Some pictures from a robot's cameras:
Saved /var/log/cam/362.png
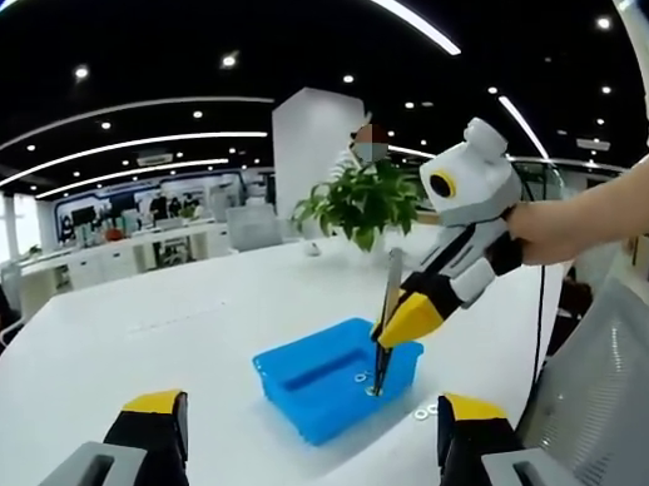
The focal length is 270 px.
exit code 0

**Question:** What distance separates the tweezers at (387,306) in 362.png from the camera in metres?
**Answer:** 0.20

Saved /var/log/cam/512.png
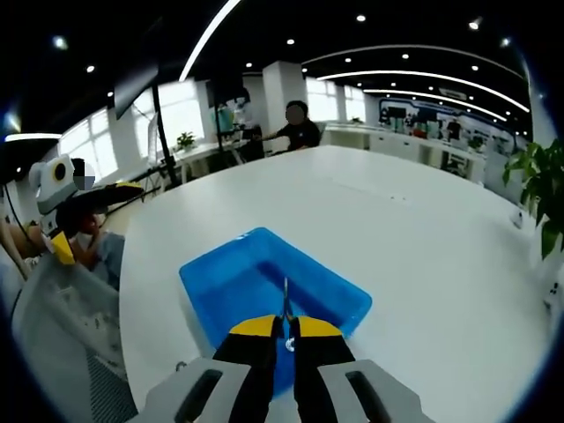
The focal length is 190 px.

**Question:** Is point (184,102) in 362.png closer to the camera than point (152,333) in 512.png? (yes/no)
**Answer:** No

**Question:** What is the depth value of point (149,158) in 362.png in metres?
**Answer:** 4.19

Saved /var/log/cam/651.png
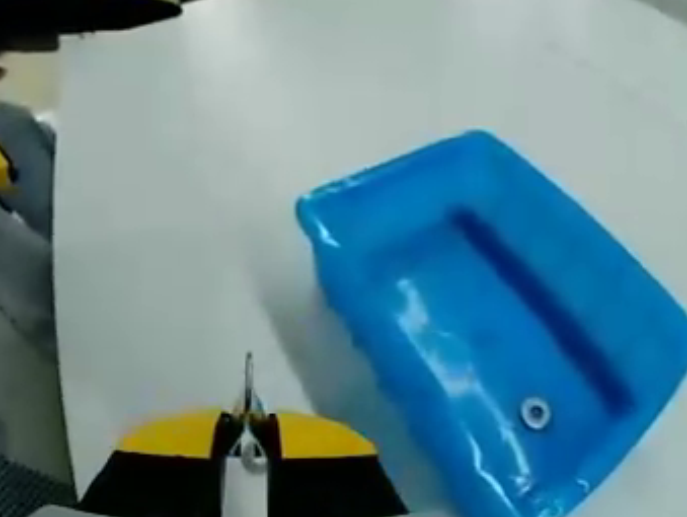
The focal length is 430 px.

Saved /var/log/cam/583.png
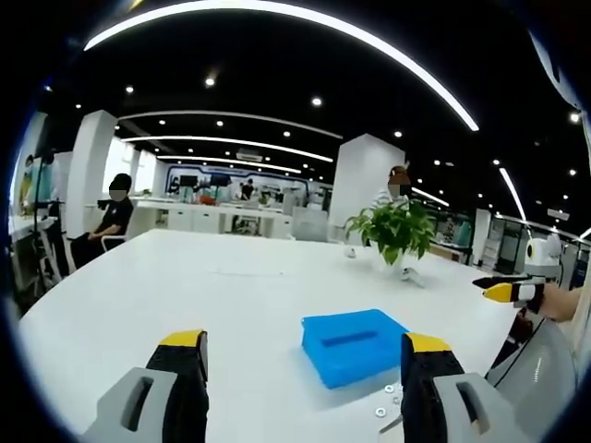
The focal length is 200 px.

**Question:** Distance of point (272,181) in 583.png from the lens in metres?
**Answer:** 5.05

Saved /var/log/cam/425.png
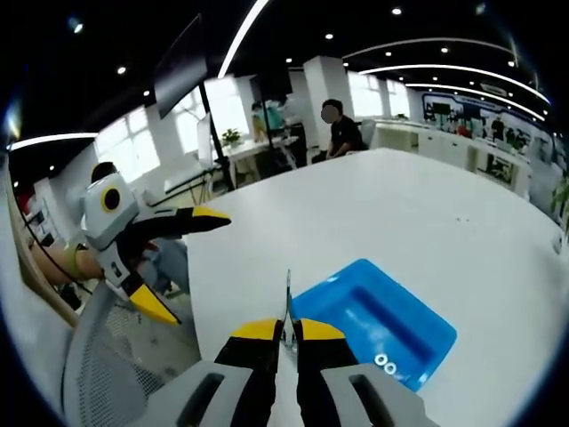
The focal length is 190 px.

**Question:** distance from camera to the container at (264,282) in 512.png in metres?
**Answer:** 0.23

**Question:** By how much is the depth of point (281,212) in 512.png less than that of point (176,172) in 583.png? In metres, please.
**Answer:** 4.42

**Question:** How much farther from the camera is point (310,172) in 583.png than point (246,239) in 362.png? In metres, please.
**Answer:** 2.96

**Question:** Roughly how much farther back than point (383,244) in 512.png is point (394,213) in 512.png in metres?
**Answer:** 0.07

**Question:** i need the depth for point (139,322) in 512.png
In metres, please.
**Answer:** 0.17

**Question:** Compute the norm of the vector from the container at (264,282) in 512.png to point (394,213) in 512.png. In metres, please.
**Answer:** 0.29

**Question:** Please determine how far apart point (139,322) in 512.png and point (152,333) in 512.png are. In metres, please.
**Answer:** 0.03

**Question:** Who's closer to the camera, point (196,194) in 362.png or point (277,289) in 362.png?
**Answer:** point (277,289) in 362.png

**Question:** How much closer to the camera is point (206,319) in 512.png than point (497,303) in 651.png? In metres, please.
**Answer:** 0.08

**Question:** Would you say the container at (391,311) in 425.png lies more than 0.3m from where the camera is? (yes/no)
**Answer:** No

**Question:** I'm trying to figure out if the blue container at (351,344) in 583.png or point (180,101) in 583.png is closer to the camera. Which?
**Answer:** blue container at (351,344) in 583.png

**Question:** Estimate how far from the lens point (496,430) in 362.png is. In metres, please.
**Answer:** 0.06

